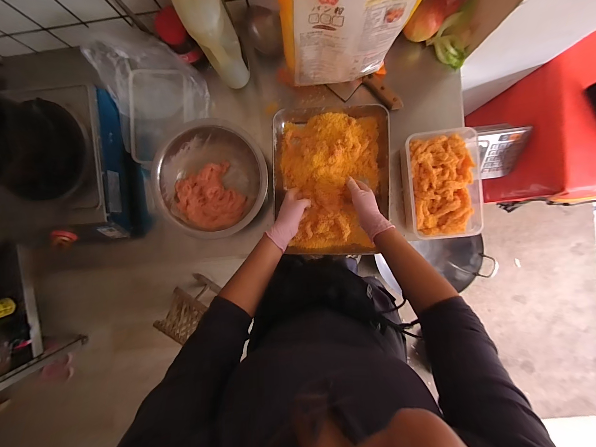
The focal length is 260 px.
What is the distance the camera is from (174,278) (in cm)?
188.1

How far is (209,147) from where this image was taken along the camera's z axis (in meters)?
0.69

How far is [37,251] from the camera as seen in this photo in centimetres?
134.8

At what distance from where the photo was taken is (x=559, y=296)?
1.47m

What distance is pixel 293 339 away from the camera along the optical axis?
40.7 centimetres

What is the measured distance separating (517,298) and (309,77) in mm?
1659

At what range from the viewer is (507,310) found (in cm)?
145.8

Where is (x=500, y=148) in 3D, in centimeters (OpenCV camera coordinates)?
(59.1, -22.0, 76.0)

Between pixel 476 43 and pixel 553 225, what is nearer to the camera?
pixel 476 43

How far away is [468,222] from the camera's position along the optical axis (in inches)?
25.10

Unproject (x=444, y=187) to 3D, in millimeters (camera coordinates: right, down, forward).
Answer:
(331, -82, 585)

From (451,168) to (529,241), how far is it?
1261mm

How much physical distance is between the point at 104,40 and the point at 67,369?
6.175ft

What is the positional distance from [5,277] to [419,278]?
179.3 centimetres

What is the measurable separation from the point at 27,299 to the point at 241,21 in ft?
5.55

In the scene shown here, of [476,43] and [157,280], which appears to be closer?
[476,43]

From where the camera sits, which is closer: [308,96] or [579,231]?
[308,96]

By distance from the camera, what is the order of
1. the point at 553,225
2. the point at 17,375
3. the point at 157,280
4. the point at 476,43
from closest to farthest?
1. the point at 476,43
2. the point at 17,375
3. the point at 553,225
4. the point at 157,280

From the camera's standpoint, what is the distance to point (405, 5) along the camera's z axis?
435 millimetres

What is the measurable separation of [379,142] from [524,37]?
1.449 feet

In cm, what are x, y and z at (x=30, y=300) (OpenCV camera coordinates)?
(-138.7, 40.1, 134.6)

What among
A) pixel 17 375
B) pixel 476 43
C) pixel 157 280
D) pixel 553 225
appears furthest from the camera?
pixel 157 280

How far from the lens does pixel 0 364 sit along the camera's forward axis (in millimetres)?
1098
